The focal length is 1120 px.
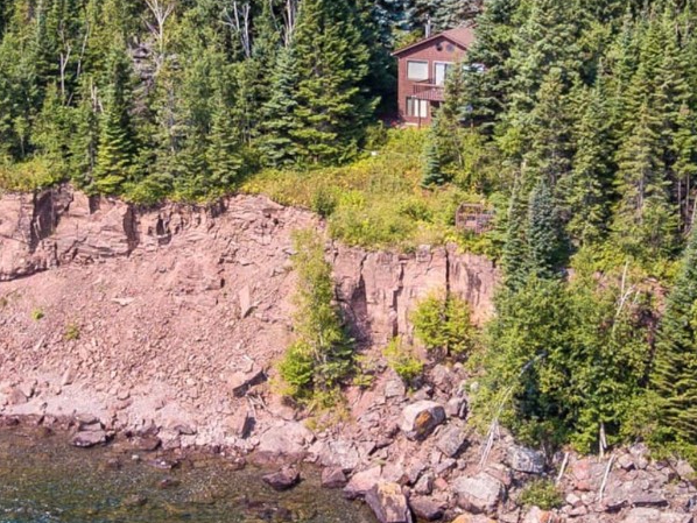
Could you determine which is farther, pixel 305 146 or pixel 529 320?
pixel 305 146

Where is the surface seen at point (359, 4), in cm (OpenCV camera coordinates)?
(69, -1598, 6978)

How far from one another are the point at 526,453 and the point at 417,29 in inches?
1418

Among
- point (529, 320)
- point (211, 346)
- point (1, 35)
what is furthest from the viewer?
point (1, 35)

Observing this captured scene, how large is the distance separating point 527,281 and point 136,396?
21116mm

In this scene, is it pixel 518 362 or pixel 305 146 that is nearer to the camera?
pixel 518 362

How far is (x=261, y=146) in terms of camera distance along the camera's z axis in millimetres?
64609

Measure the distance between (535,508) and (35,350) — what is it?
28.9m

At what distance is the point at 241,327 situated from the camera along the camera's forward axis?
59562mm

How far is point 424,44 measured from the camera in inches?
2719

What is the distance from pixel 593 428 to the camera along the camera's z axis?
49.0 m

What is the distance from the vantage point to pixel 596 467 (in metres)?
48.8

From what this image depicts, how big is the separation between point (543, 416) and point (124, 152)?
93.7 feet

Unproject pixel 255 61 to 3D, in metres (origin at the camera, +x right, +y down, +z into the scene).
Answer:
(-5.50, -11.91, 67.07)

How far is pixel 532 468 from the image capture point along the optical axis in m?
48.9

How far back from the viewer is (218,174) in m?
62.1

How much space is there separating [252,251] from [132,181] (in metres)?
8.42

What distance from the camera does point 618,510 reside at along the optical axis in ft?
155

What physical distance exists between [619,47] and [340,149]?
16.8m

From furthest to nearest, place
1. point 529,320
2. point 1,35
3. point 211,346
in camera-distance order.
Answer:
point 1,35 > point 211,346 > point 529,320

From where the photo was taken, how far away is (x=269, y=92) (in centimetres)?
6641

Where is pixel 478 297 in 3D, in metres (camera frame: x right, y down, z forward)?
(6.48, 1.80, 55.86)

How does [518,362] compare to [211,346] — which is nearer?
[518,362]
